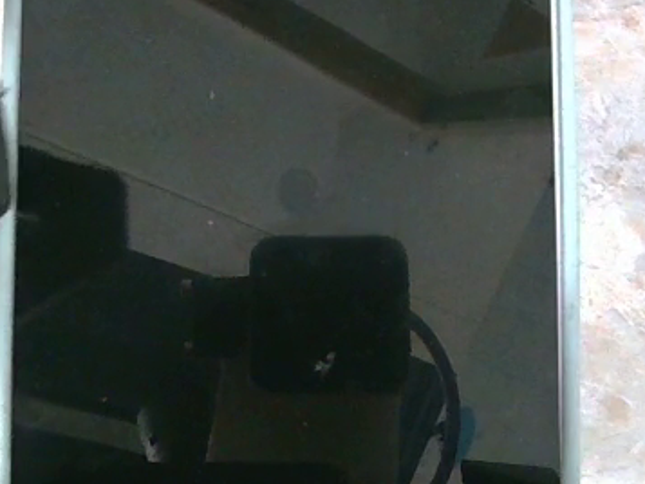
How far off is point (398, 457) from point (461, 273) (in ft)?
0.080

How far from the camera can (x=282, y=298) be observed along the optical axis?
9.0cm

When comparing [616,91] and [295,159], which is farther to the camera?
[616,91]

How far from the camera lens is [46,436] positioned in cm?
8.5

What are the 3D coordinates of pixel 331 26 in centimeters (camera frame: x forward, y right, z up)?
(9.3, 0.1, 2.8)

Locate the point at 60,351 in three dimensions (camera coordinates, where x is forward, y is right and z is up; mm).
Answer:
(86, -33, -14)

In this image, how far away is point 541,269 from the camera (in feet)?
0.300

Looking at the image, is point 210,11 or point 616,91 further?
point 616,91

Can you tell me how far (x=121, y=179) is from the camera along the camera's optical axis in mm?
90

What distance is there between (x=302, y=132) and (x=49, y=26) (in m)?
0.036

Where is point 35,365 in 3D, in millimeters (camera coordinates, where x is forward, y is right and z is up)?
(86, -36, -16)

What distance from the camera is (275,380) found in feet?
0.290

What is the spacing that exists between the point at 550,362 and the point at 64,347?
6.1 centimetres

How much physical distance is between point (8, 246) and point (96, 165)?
0.015 metres

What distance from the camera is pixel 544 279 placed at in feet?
0.300

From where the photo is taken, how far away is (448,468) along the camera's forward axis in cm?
8.8

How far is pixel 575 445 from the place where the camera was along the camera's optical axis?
0.089 metres

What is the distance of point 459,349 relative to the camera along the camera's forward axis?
90 mm

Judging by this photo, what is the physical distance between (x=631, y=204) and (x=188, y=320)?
18.6 centimetres
